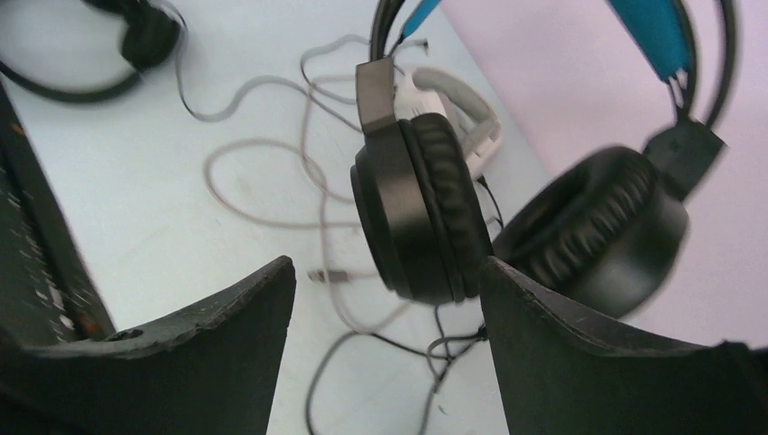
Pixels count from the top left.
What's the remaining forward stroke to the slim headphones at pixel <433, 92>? around 385mm
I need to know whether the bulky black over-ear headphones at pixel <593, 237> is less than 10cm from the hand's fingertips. yes
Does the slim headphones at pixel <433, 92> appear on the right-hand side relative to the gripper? yes
